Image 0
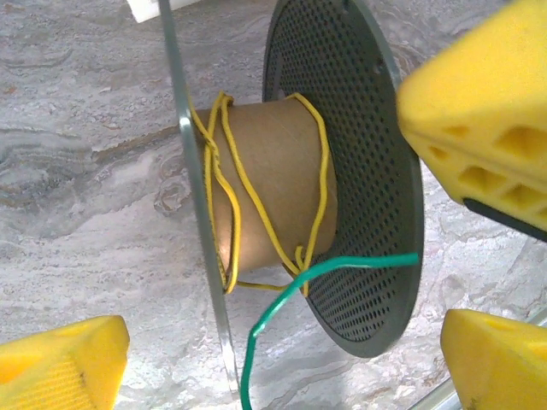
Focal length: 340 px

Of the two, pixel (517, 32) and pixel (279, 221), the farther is pixel (279, 221).
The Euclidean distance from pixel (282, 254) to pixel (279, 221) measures 17 mm.
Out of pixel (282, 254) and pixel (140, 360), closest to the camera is pixel (282, 254).
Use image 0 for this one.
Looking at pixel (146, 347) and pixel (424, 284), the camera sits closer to pixel (146, 347).
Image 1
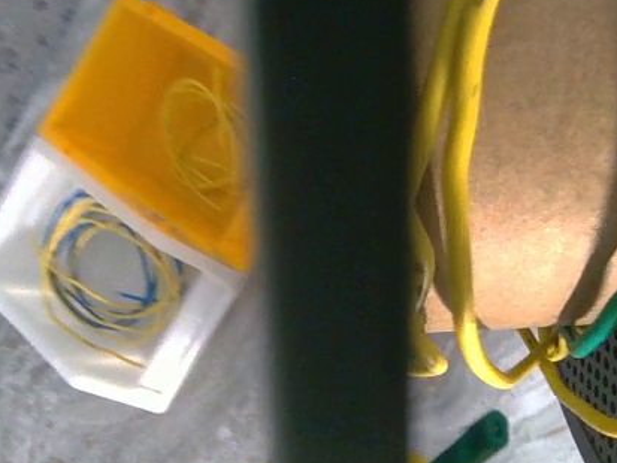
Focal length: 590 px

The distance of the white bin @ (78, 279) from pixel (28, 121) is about 184 mm.
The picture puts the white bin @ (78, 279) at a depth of 469 mm.
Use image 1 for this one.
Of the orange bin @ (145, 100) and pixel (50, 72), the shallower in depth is the orange bin @ (145, 100).
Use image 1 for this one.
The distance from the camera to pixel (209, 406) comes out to 440 mm.
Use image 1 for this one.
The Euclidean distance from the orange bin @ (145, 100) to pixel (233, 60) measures 129 mm.
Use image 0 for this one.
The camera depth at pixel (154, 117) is 274 mm.
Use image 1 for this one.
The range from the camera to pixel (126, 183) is 412 mm.
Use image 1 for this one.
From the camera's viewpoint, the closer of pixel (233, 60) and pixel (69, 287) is pixel (233, 60).
